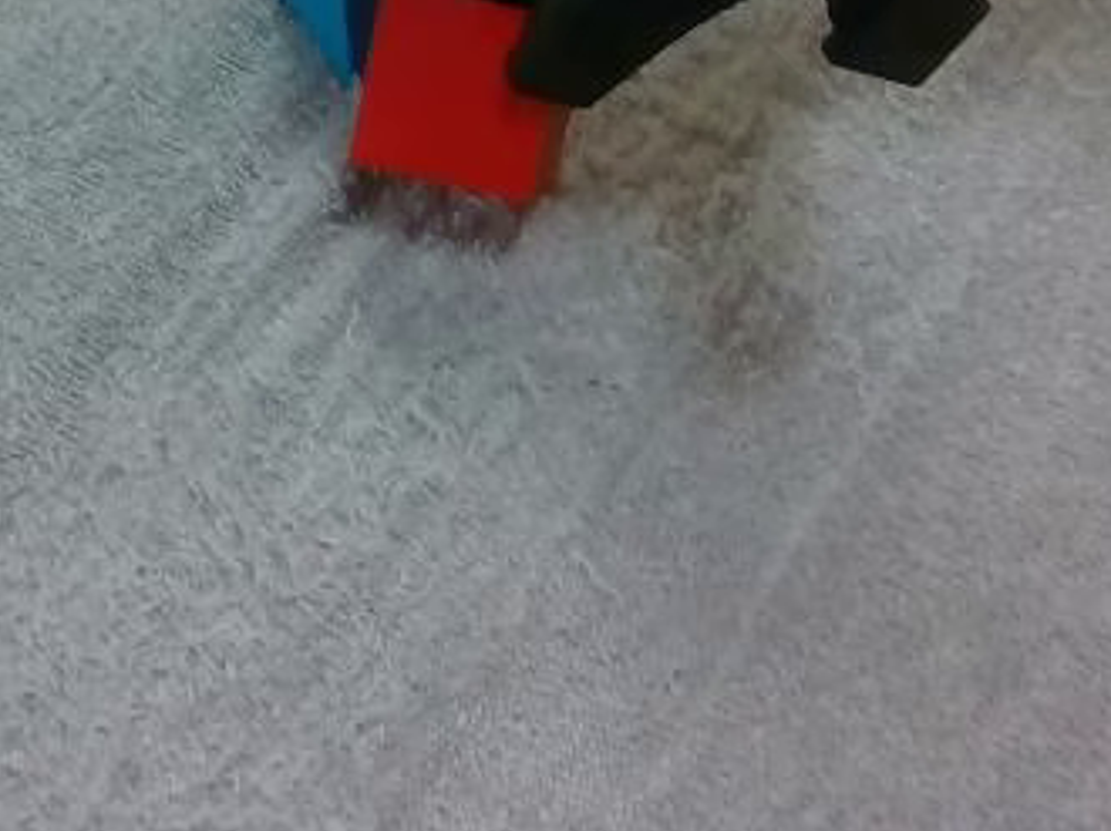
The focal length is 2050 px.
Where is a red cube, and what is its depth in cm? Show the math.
Location: (442, 119)
Edge pixels: (370, 74), (567, 118)
Span in pixels = √((567 − 370)² + (118 − 74)²) = 202 px
Actual span ≈ 4.2 cm
Depth = focal length × actual span / span in pixels = 2050 × 4.2 / 202 = 42.6 cm
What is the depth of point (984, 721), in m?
0.359
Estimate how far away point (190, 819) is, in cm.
35.0
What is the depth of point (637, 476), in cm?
38.9
